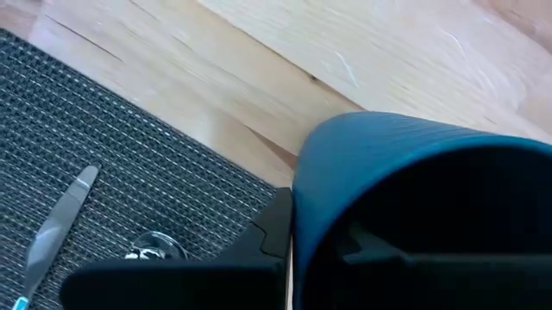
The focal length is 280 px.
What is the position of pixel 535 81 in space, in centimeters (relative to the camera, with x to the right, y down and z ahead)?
(15.8, -4.4, 16.8)

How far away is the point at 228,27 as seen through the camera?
0.546 ft

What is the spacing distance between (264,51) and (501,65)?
143 millimetres

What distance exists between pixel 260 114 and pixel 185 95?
0.156 feet

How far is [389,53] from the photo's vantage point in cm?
16.7

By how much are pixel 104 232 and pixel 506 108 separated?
0.897 feet

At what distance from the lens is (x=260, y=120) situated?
17.6 cm

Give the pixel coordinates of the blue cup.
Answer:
(414, 207)

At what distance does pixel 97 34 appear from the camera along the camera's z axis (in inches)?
6.65

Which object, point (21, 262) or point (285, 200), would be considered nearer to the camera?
point (285, 200)

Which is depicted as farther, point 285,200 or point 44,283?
point 44,283

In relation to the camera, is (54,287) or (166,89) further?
(54,287)

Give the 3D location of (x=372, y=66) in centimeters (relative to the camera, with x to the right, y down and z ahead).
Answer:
(5.9, -5.3, 16.9)

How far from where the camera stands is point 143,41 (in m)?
0.17

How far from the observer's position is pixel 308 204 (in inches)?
3.29

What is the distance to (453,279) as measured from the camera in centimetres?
3.5

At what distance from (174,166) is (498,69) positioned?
0.21m

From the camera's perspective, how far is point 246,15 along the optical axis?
165 mm
